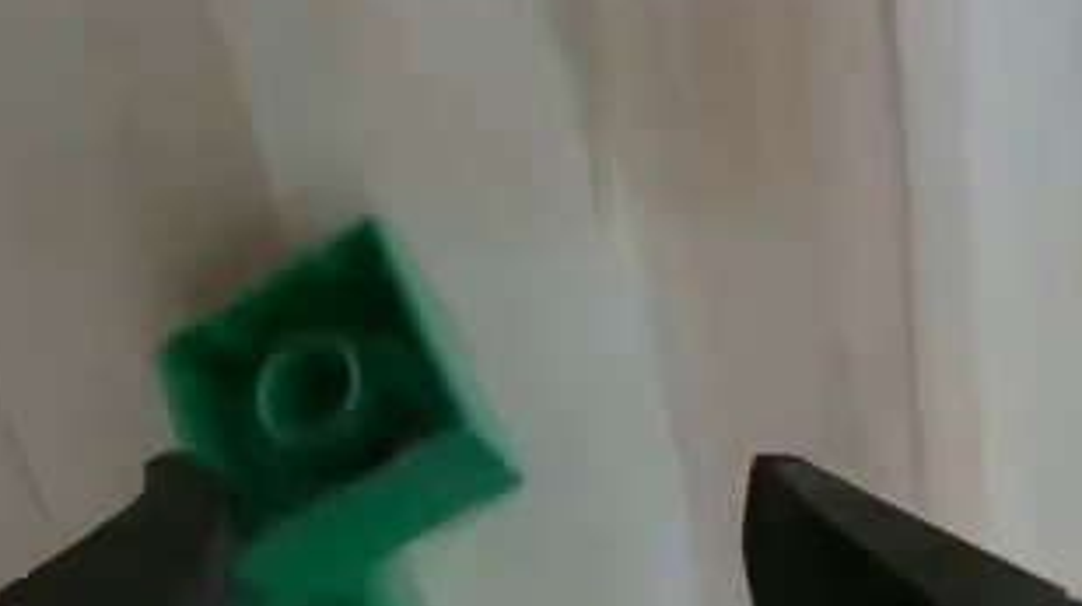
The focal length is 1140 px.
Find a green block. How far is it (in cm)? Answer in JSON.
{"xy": [320, 397], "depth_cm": 12.7}
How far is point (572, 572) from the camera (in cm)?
16.9
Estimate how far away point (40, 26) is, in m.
0.134
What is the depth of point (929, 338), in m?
0.156
